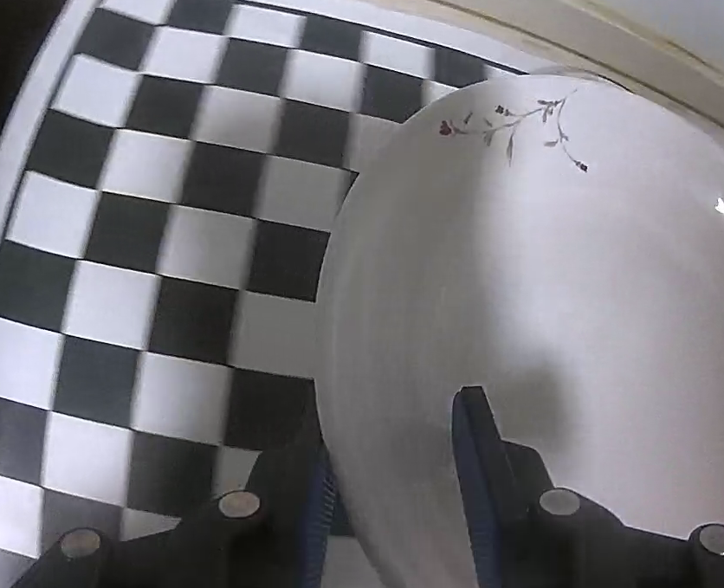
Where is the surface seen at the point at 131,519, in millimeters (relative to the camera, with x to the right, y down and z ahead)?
(-114, 111, 225)

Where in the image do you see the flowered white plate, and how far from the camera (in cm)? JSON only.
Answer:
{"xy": [583, 300], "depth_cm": 16.6}

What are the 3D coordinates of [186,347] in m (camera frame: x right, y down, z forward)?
(-0.088, 0.028, 0.254)

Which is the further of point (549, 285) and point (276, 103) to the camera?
point (276, 103)

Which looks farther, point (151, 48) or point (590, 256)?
point (151, 48)

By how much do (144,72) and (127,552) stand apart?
28.8 centimetres

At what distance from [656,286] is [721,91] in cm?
37.6

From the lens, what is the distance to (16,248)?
23.5 centimetres

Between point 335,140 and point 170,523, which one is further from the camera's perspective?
point 335,140

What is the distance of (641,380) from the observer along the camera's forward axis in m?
0.166

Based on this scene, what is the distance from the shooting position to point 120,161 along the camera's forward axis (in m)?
0.265

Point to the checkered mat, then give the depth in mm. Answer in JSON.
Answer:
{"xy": [184, 231], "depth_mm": 267}

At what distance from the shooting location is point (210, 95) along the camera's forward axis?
290 mm

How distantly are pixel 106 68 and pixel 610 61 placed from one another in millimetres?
401

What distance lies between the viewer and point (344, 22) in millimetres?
330

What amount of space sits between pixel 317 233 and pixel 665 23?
34.3 centimetres

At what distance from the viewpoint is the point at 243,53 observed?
11.94 inches

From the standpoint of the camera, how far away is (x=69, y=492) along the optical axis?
0.713 ft

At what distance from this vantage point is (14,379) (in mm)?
220
